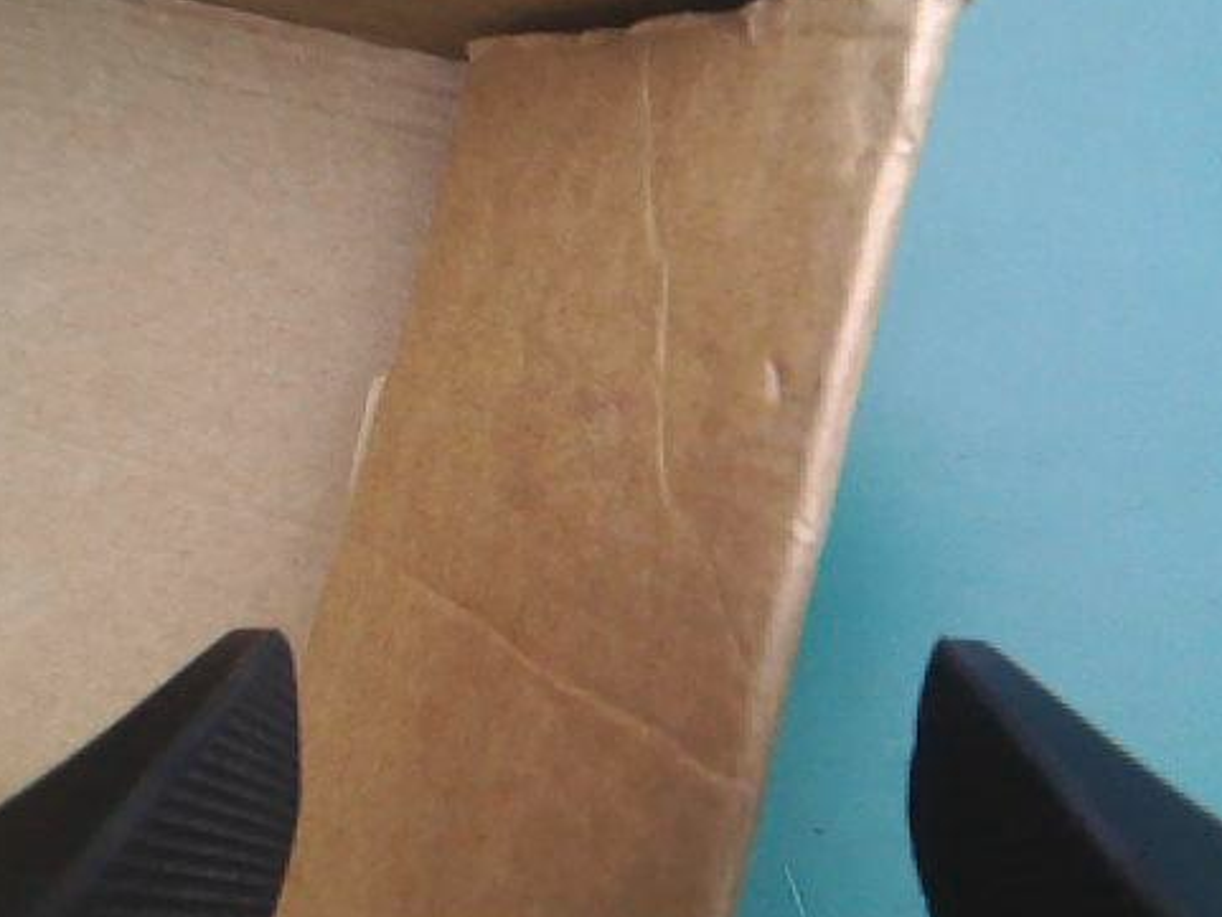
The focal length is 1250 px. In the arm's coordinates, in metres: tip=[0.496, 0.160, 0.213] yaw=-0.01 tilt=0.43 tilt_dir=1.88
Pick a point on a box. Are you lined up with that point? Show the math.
Box: pixel (191, 140)
Where the gripper would land: (631, 680)
Gap right in the image ≈ -0.098 m
Gap up in the image ≈ 0.087 m
Image right, in the arm's axes = (cos(yaw), sin(yaw)) = (cos(-0.01), sin(-0.01)) = (1.000, -0.010)
Image up, in the arm's axes = (-sin(yaw), cos(yaw)) = (0.010, 1.000)
Move = gap right × image right + gap up × image up = -0.098 × (1.000, -0.010) + 0.087 × (0.010, 1.000) = (-0.097, 0.088) m
New position = tip + move = (0.496, 0.160) + (-0.097, 0.088) = (0.399, 0.248) m
Distance to move = √((-0.097)² + 0.088²) = 0.131 m
Lined up (within 0.02 m)? 0.131 ≥ 0.02, so no
